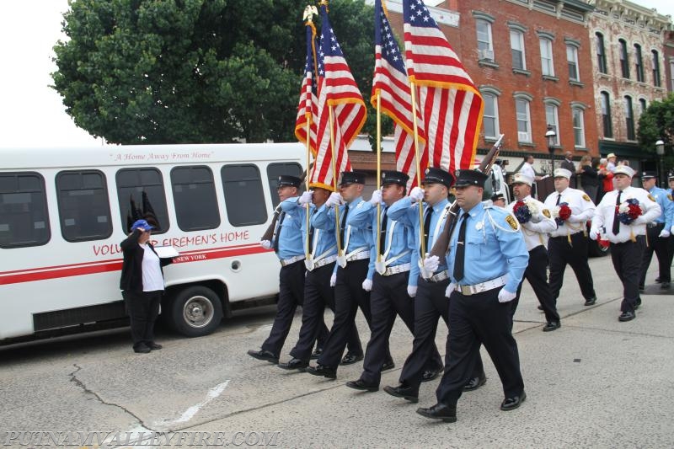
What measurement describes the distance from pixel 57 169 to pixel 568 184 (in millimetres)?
6974

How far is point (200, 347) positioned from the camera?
314 inches

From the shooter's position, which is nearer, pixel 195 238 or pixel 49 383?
pixel 49 383

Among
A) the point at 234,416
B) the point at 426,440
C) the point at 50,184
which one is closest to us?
the point at 426,440

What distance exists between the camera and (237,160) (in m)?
9.37

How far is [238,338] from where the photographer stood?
8461mm

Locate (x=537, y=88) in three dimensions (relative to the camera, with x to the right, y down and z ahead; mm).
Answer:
(9253, -6246, 27938)

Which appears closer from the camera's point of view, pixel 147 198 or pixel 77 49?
pixel 147 198

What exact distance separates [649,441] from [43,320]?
698 centimetres

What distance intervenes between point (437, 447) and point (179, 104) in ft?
36.4

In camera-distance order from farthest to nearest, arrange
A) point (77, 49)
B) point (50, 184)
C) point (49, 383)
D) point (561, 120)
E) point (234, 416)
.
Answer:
point (561, 120) → point (77, 49) → point (50, 184) → point (49, 383) → point (234, 416)

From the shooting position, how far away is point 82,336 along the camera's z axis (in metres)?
9.77

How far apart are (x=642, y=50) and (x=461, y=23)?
14.6 metres

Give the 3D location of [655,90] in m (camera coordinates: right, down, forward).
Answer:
(18.00, -7.56, 34.25)

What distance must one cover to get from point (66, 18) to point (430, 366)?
11898mm

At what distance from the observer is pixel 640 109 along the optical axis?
3300 cm

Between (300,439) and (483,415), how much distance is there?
1396 mm

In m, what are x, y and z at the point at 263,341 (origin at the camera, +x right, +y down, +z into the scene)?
(-0.98, 1.56, 8.09)

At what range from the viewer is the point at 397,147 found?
237 inches

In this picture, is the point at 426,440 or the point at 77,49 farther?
the point at 77,49

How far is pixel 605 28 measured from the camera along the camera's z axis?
1236 inches

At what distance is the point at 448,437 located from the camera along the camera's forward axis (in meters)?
4.20

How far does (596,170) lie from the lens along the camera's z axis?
16.3 m
